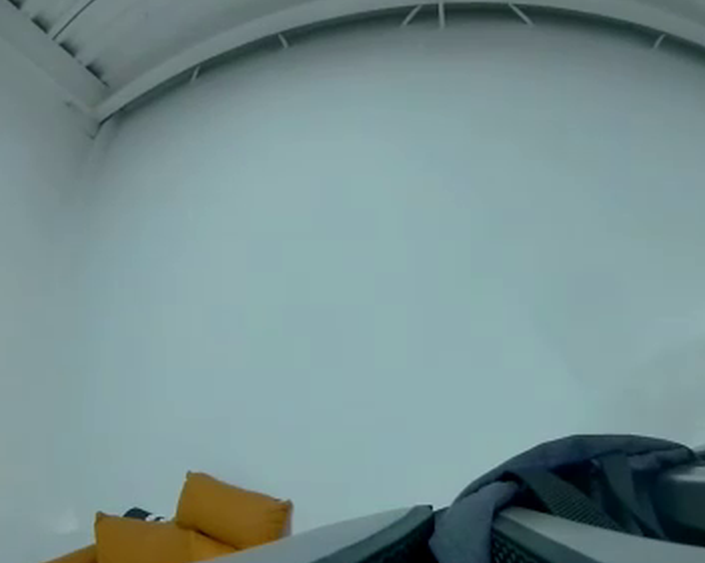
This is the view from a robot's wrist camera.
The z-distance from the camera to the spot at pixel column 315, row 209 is 1.026 m.
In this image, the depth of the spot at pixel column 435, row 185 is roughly 0.919 m.
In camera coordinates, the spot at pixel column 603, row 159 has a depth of 0.783 m.
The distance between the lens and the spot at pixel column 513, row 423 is 0.618 m.
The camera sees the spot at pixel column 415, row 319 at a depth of 0.796 m.
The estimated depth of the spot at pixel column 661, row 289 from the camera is 0.588 m.
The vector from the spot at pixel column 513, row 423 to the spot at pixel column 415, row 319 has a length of 0.383 m.
